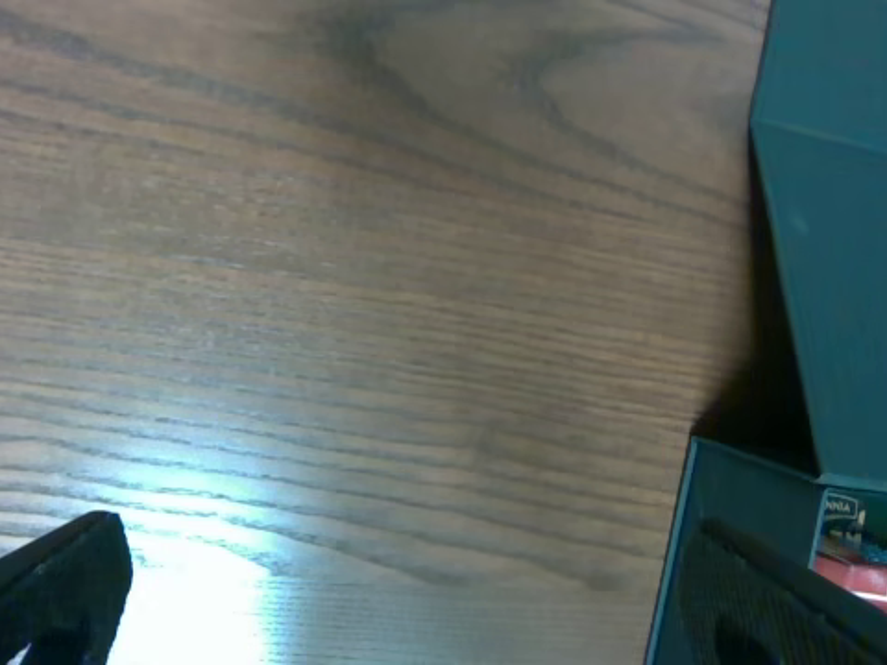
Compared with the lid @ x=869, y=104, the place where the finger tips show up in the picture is lower.
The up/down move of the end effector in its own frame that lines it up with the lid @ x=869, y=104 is 43 mm up.
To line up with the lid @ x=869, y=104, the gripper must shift right.
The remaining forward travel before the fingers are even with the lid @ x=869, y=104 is 265 mm.
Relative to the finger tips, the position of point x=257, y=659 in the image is lower.
